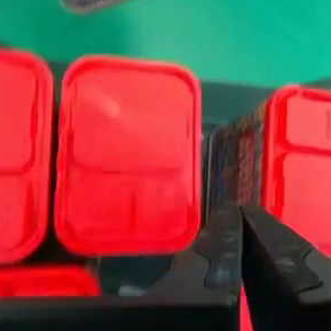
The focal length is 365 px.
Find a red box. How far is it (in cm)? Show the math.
Position in the image: (126, 150)
Edge pixels: (125, 253), (133, 60)
Apparent size = √((133 − 125)² + (253 − 60)²) = 193 px
Actual size ≈ 6.2 cm
Depth = focal length × actual size ÷ apparent size = 365 × 6.2 ÷ 193 = 11.7 cm
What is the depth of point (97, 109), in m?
0.114
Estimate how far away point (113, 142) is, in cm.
11.4
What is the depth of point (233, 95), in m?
0.226
